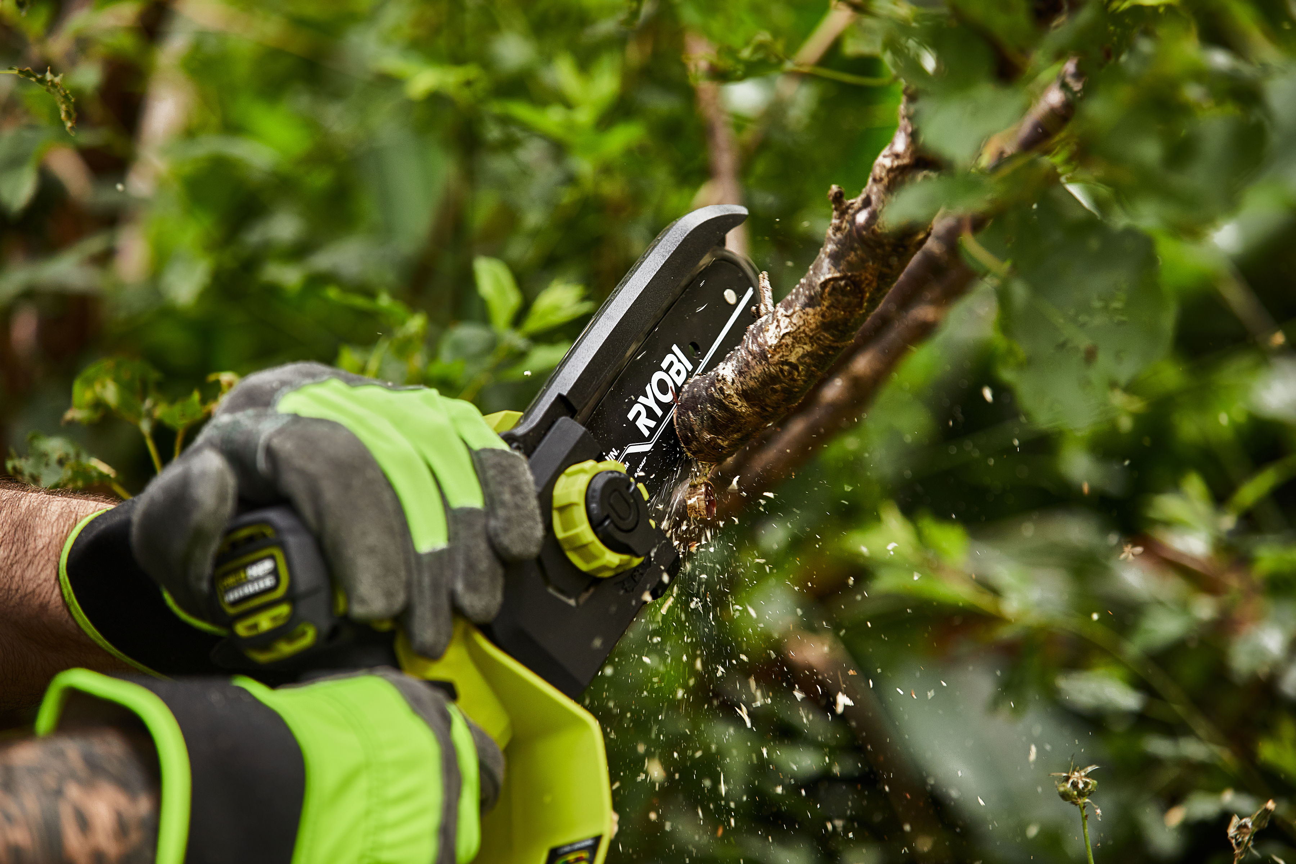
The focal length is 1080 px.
Question: Give me the width of the black saw body, please.
[1] 3.4 inches [2] 7.5 inches [3] 5.0 inches [4] 2.3 inches
Answer: 1

